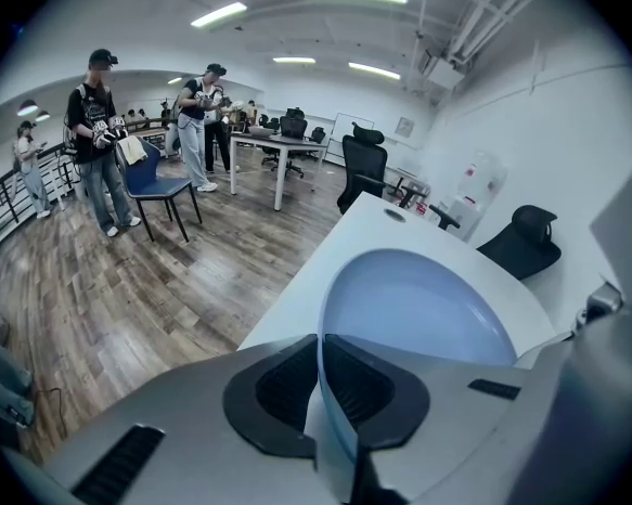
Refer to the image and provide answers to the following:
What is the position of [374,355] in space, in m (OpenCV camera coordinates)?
(0.029, 0.051, 0.069)

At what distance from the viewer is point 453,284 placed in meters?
0.177

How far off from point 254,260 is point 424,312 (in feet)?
3.931

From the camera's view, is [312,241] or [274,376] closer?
[274,376]

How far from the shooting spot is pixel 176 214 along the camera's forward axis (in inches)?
38.75

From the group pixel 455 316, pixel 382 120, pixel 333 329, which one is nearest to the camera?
pixel 333 329

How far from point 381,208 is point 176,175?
131.21 inches

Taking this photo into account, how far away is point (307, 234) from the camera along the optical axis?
162.5 cm

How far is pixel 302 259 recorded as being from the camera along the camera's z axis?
1337 mm

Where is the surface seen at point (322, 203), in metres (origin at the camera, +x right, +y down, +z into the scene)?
(0.094, -0.723, 2.342)

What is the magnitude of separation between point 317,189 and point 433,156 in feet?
8.333

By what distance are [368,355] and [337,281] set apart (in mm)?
74

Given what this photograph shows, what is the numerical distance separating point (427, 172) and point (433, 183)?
67.0 cm

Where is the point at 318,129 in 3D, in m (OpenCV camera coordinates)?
(0.058, -3.922, 4.534)

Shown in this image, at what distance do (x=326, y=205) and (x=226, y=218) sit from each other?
137.0cm

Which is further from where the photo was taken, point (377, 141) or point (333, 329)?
point (377, 141)

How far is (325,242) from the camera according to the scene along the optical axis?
23.4 centimetres

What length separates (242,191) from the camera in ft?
6.844

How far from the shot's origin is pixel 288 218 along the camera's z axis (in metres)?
1.782

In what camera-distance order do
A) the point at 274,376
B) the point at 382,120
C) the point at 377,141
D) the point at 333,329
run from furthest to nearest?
the point at 382,120 → the point at 377,141 → the point at 333,329 → the point at 274,376

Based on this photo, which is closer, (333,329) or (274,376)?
(274,376)

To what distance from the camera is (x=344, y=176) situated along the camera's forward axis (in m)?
4.099

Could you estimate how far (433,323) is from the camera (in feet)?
0.501
